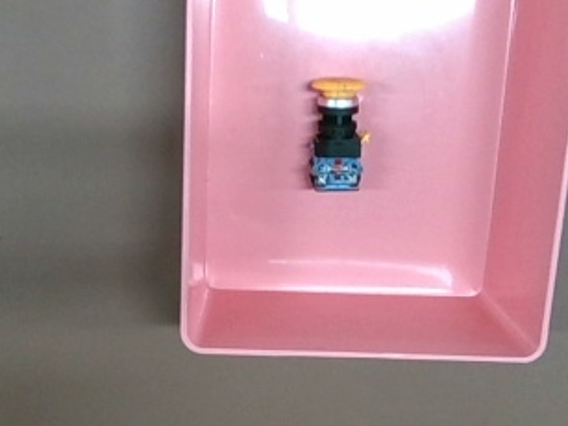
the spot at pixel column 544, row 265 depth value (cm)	47
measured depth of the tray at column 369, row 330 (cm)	51
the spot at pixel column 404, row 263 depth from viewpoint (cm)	57
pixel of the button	column 335, row 132
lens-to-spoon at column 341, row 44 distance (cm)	not found
